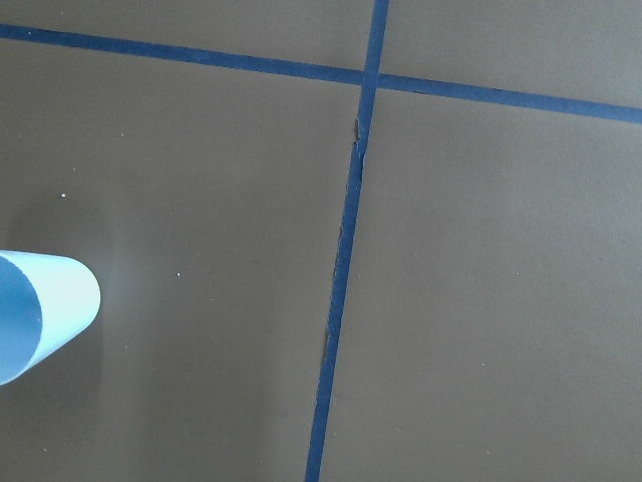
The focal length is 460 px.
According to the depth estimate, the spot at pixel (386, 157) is 327 mm from the camera.
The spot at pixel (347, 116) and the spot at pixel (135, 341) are 221 mm apart.
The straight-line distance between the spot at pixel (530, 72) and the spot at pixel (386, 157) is 115 mm.
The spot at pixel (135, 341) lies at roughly 335 mm from the camera.
